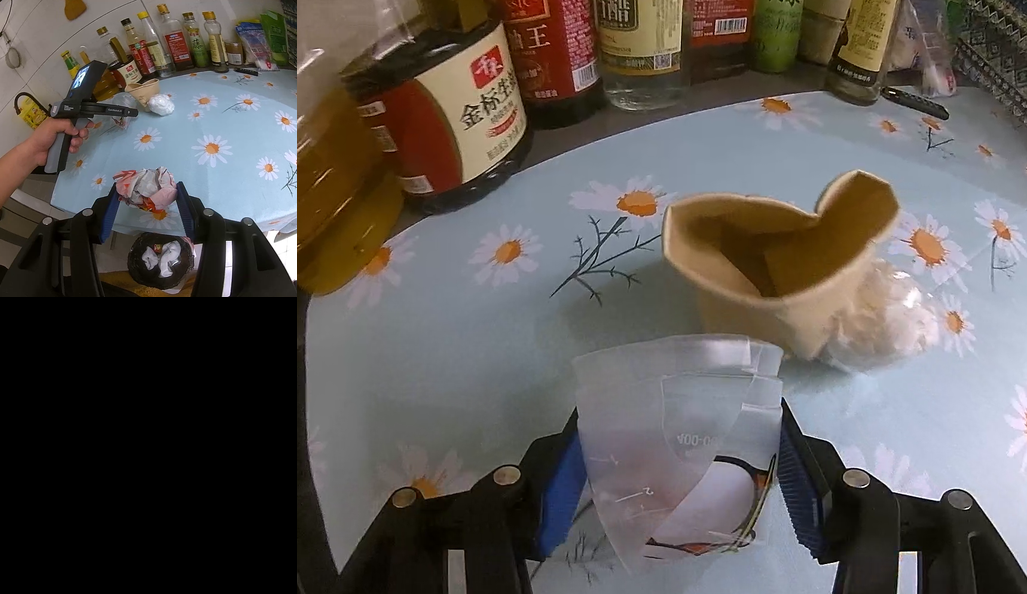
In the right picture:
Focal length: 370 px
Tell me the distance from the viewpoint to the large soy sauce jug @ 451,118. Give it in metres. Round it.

0.16 metres.

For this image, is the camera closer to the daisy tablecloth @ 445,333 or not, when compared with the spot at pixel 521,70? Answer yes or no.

yes

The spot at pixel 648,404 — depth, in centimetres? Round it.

It's about 9 centimetres away.

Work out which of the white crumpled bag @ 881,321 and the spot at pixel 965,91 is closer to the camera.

The white crumpled bag @ 881,321 is closest.

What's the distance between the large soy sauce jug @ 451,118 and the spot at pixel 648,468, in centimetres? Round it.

Straight line: 19 centimetres.

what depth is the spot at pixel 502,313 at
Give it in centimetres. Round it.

Estimated at 17 centimetres.

